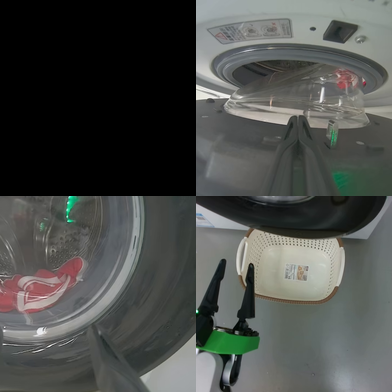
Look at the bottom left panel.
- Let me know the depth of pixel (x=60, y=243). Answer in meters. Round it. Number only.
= 0.37
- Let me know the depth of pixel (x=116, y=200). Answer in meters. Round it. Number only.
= 0.32
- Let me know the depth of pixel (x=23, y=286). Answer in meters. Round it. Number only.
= 0.39
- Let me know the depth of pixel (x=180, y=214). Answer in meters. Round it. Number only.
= 0.28
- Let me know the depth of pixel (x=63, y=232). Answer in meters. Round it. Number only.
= 0.36
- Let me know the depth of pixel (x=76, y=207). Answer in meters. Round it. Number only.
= 0.34
